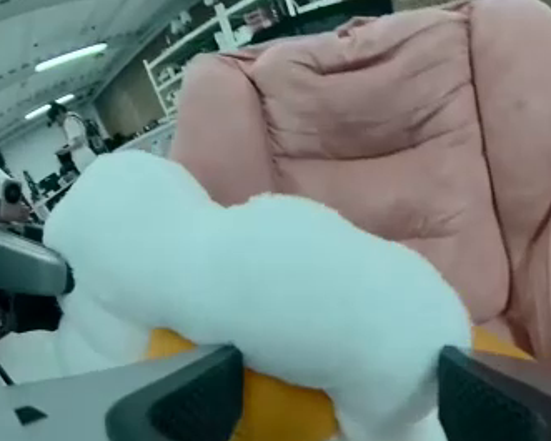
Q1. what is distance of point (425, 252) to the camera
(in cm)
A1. Close to 32.9 centimeters.

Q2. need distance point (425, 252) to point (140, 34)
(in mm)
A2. Around 5881 millimeters, point to point.

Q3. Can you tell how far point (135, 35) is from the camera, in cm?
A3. It's roughly 410.8 centimeters from the lens.

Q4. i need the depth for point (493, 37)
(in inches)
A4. 8.9 inches or so.

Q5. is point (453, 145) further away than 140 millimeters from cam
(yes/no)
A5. Yes.

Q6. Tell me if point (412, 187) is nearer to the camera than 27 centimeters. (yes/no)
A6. No.

